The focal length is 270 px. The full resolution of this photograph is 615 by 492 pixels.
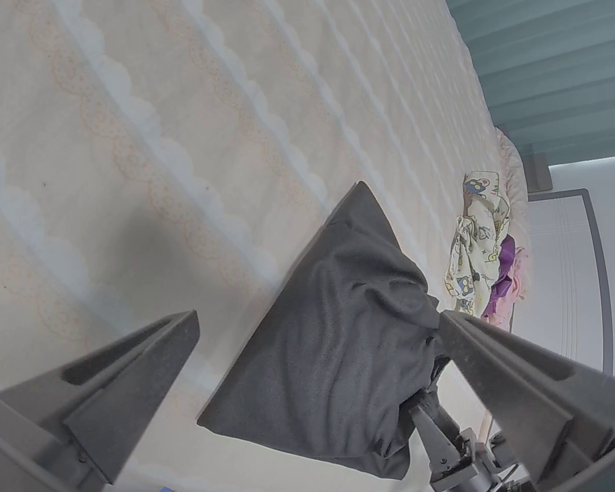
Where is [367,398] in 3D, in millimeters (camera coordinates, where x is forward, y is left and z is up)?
(218, -50, -133)

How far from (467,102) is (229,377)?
2.890 ft

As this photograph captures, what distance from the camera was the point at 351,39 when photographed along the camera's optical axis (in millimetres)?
244

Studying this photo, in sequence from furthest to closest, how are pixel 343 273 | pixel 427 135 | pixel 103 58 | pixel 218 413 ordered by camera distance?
1. pixel 427 135
2. pixel 343 273
3. pixel 218 413
4. pixel 103 58

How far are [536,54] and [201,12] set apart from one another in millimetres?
1661

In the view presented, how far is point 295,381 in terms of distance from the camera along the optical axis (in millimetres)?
182

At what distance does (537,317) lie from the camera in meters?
0.906

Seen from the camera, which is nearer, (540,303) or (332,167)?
(332,167)

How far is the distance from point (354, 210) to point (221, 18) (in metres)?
0.184

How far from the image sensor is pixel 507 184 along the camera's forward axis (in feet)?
3.100

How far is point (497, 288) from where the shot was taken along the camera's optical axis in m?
0.520

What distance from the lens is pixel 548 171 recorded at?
4.077 ft

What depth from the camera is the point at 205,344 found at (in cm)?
15.0

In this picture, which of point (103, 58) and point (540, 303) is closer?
point (103, 58)

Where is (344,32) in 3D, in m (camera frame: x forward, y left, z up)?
(0.236, -0.041, 0.237)

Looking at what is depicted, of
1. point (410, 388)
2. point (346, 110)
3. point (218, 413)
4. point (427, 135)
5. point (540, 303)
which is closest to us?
point (218, 413)

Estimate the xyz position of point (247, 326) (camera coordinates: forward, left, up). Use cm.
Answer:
(17.0, 3.8, -5.2)

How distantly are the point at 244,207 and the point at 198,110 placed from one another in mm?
67

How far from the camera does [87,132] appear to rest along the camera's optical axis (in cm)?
9.9

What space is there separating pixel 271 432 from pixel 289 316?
0.086 m

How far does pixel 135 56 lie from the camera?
0.108 m

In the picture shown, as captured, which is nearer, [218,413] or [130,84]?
[130,84]

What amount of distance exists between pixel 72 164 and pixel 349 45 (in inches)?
11.26
